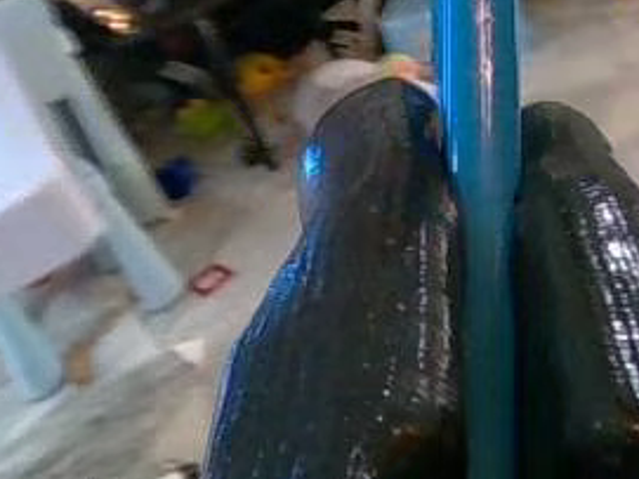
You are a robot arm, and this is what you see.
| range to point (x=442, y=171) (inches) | 3.2 |
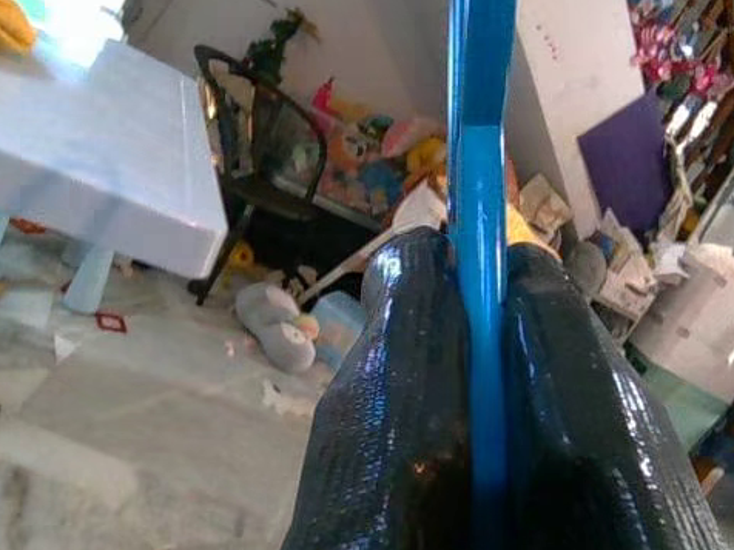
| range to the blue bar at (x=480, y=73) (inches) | 3.5 |
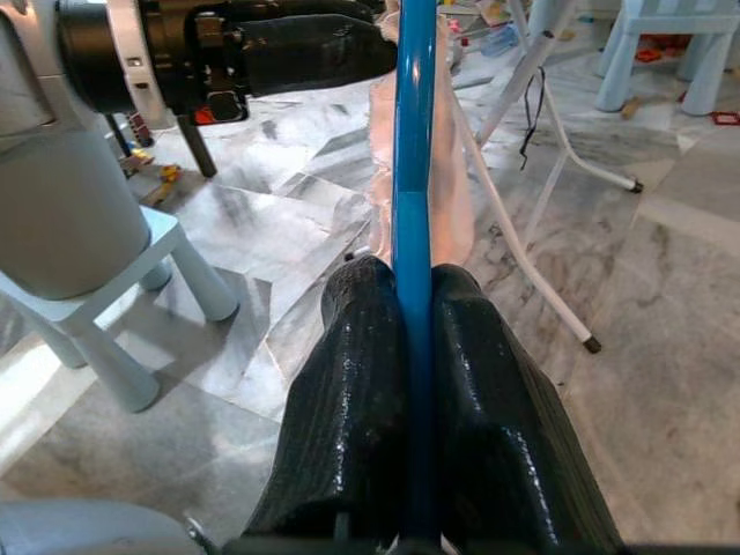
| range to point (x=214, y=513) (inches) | 33.7 |
